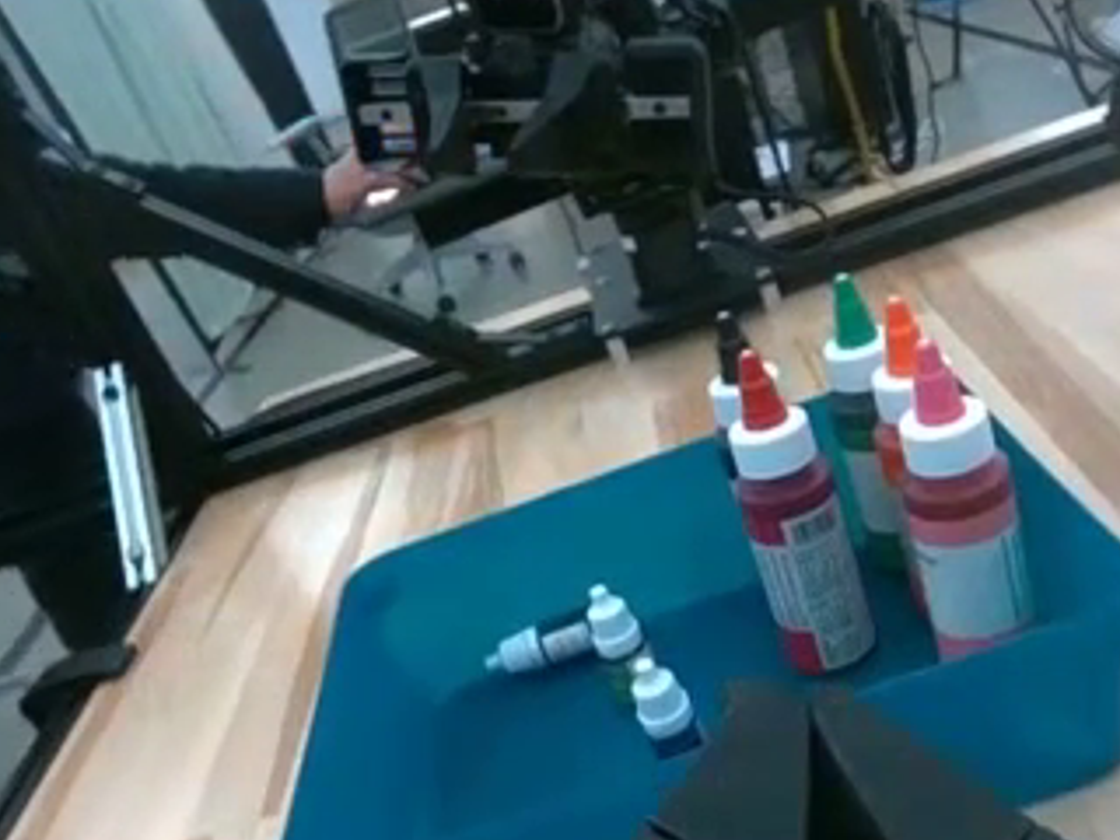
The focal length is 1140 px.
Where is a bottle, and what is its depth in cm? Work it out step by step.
Location: (792, 505)
Opposite edges: (745, 352), (837, 668)
Size in the image = √((837 − 745)² + (668 − 352)²) = 329 px
Physical size ≈ 11.9 cm
Distance from the camera = focal length × physical size / size in the image = 1140 × 11.9 / 329 = 41.2 cm
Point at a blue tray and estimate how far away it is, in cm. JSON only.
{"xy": [481, 778], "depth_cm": 43.1}
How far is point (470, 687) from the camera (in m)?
0.483
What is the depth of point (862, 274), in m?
0.761
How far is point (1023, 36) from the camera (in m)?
3.880
